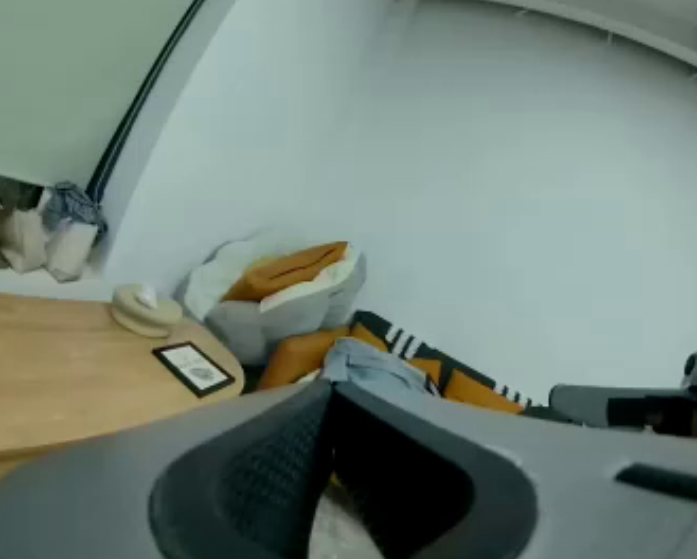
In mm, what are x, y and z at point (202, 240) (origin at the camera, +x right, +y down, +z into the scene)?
(-695, -175, 1419)

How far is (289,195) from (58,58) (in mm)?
1341

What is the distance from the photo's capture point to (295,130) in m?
1.571

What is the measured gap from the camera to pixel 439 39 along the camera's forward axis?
1632mm

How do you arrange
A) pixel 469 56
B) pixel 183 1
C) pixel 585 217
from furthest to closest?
pixel 469 56
pixel 585 217
pixel 183 1

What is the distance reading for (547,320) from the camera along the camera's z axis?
4.873 ft

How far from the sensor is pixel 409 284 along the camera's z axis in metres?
1.699

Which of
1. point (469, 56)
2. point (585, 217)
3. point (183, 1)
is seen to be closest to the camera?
point (183, 1)

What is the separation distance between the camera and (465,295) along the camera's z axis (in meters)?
1.611

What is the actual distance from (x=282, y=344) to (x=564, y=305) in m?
1.344

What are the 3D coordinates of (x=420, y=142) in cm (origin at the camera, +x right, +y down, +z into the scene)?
(41.8, -76.2, 168.1)

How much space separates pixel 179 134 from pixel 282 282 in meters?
0.696

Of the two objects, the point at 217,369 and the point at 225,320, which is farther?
the point at 225,320

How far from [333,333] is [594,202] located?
146.9 cm

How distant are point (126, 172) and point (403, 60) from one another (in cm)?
170.7

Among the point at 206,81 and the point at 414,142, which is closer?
the point at 206,81

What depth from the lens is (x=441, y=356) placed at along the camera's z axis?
1.575m

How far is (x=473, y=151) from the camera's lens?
1.591 m

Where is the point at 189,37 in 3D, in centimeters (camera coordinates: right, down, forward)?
(-62.4, -94.6, 94.5)

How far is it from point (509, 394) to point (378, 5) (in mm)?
2352

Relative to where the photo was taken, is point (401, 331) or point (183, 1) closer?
point (183, 1)

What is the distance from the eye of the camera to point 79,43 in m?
0.695

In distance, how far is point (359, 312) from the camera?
1.752 m
